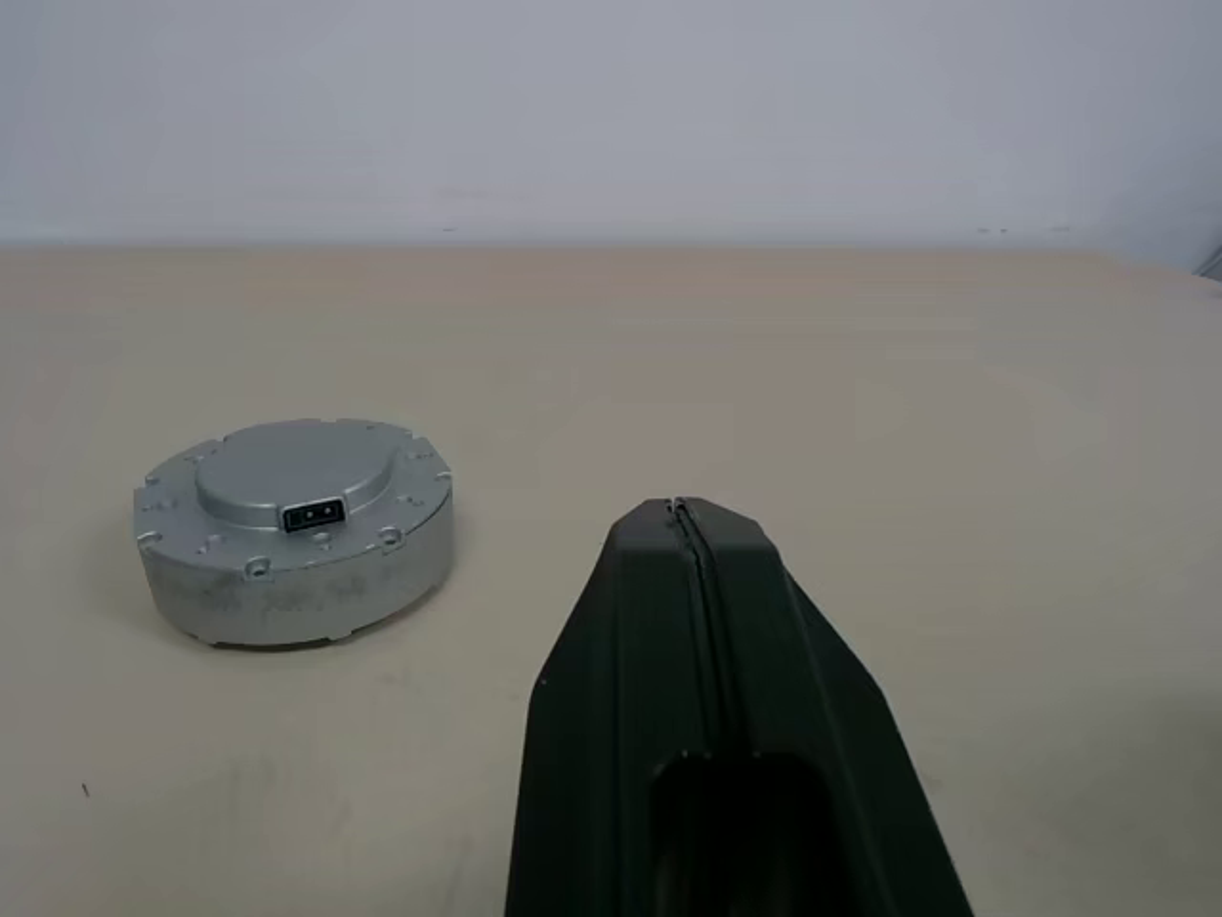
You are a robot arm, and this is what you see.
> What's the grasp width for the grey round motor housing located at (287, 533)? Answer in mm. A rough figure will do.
85 millimetres
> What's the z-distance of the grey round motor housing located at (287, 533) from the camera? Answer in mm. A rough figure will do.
203 millimetres
